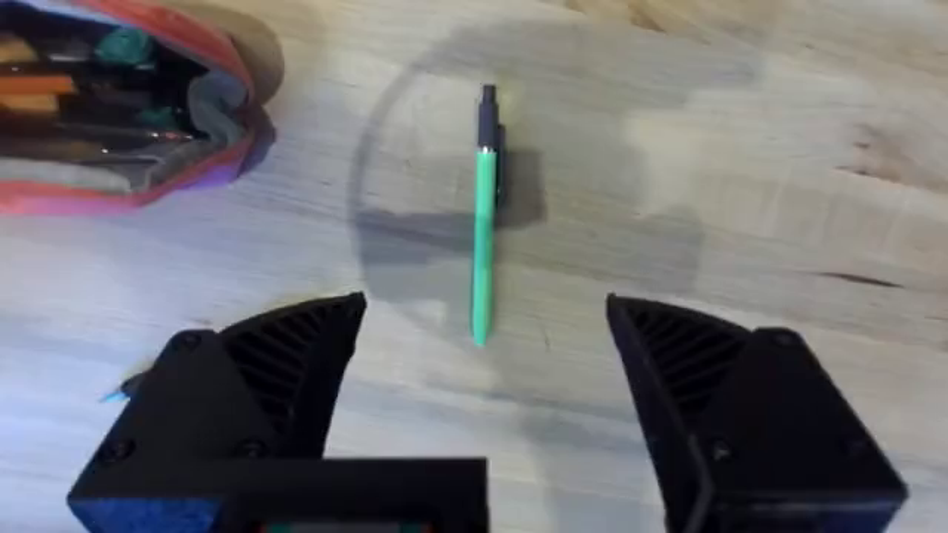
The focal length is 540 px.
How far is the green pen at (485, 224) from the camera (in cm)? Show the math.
Physical size: about 14.6 cm
Endpoints: (480, 345), (492, 86)
Apparent size = sqrt((492 - 480)^2 + (345 - 86)^2) = 259 px
Depth = focal length * physical size / apparent size = 540 * 14.6 / 259 = 30.4 cm
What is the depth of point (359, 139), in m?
0.290
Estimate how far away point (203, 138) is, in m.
0.248
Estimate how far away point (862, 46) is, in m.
0.282
